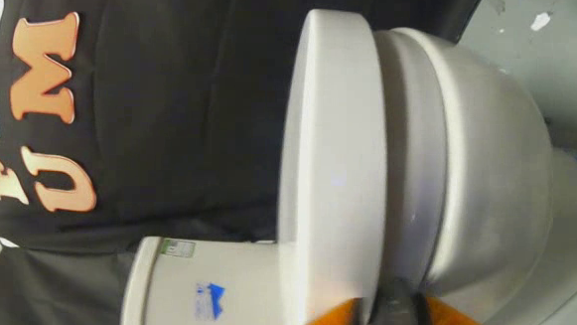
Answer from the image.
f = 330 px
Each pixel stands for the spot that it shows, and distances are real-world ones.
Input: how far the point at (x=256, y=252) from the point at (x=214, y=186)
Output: Roughly 733 mm
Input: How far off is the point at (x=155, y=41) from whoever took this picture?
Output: Roughly 872 mm
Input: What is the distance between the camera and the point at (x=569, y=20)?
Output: Roughly 404 mm
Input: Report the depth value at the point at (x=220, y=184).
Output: Roughly 1287 mm
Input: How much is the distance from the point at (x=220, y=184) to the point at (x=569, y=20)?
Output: Roughly 1267 mm
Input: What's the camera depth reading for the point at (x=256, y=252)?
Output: Roughly 605 mm
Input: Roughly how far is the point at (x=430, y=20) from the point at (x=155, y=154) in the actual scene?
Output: Roughly 1077 mm
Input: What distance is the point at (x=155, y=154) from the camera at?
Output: Roughly 1153 mm
